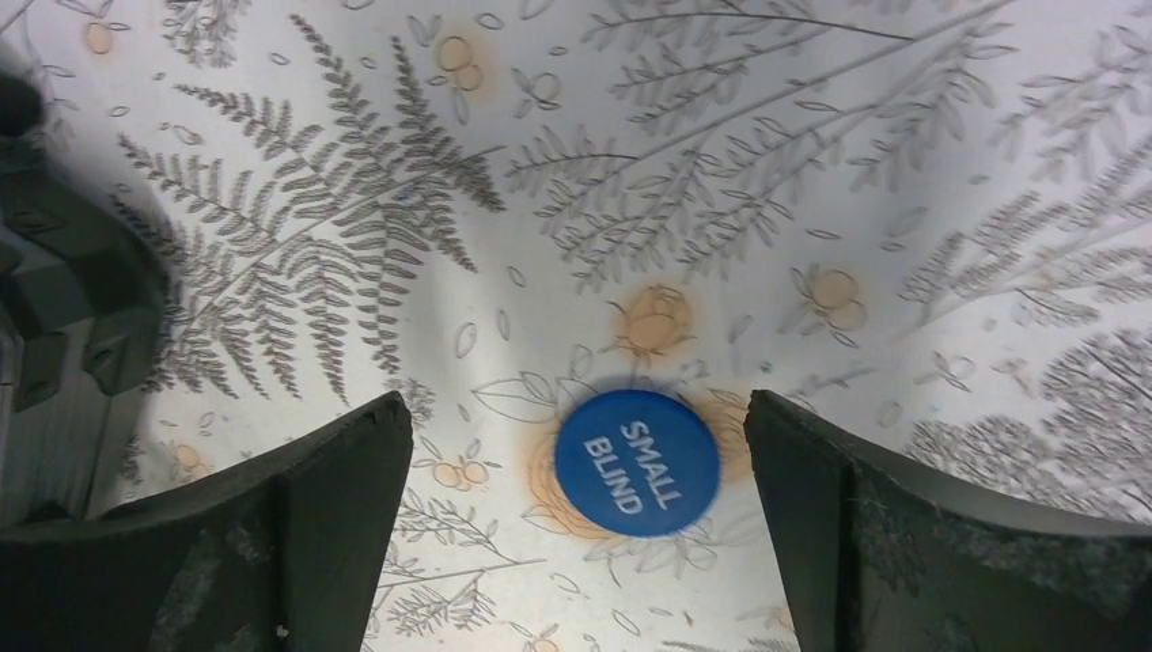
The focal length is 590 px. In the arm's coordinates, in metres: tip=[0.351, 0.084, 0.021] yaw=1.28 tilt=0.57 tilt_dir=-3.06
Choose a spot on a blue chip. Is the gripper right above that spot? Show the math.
Blue chip: at (637, 455)
Going straight down, the gripper lands at: (594, 375)
Offset right in the picture ≈ 0.013 m
Offset up in the picture ≈ -0.023 m
Picture right, in the arm's axes = (cos(yaw), sin(yaw)) = (cos(1.28), sin(1.28)) = (0.287, 0.958)
Picture up, in the arm's axes = (-sin(yaw), cos(yaw)) = (-0.958, 0.287)
Move = offset right * picture right + offset up * picture up = 0.013 * (0.287, 0.958) + (-0.023) * (-0.958, 0.287) = (0.026, 0.006) m
Target = tip + move = (0.351, 0.084) + (0.026, 0.006) = (0.377, 0.090) m
Length of the move = sqrt(0.026^2 + 0.006^2) = 0.027 m
Lined up (within 0.02 m)? 0.027 >= 0.02, so no
